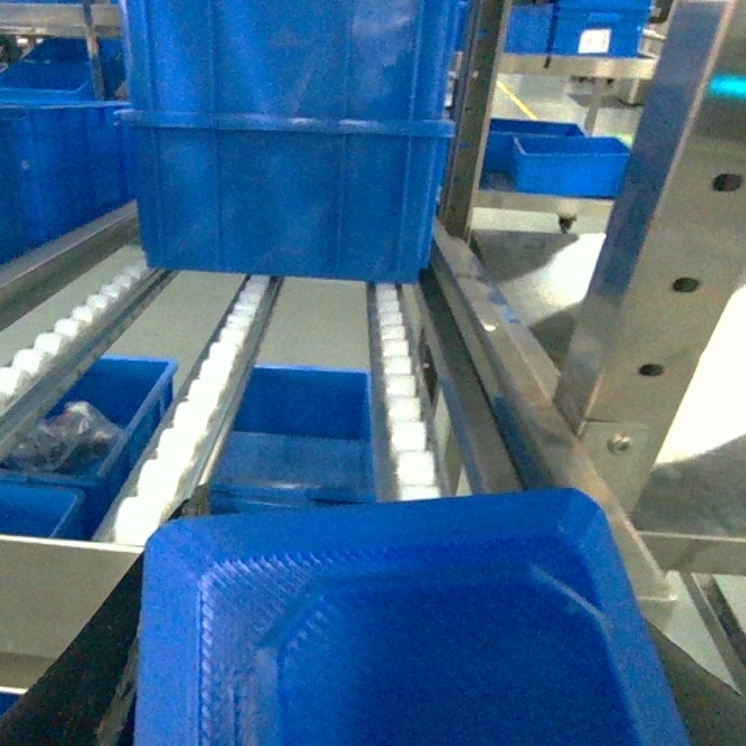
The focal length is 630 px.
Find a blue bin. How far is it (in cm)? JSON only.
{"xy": [479, 620], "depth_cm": 6.0}
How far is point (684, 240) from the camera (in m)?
0.28
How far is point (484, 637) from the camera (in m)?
0.06
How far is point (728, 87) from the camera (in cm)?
24.8
